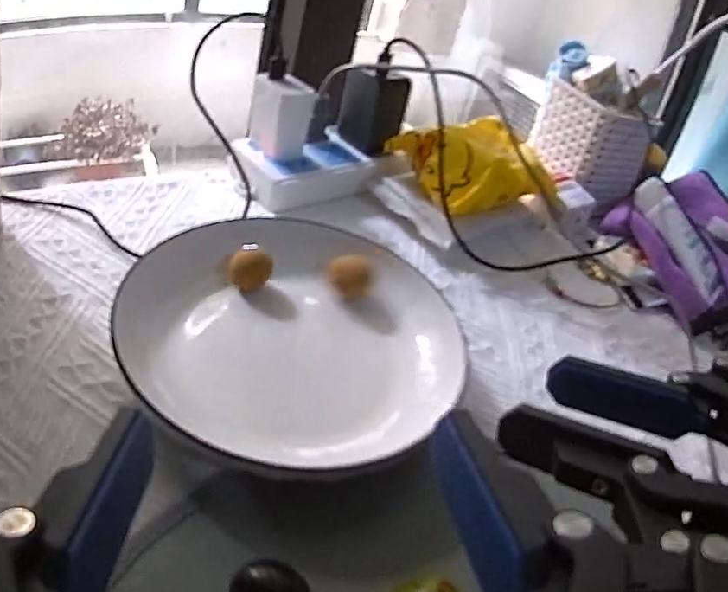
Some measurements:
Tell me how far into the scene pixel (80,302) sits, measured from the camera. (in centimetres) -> 26.2 centimetres.
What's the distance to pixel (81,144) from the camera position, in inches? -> 56.2 inches.
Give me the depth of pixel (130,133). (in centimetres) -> 151.2 centimetres.
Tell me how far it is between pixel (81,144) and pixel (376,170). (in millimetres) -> 1388 millimetres.
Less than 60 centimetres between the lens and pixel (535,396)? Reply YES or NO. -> YES.
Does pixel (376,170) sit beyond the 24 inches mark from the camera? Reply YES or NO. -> NO.
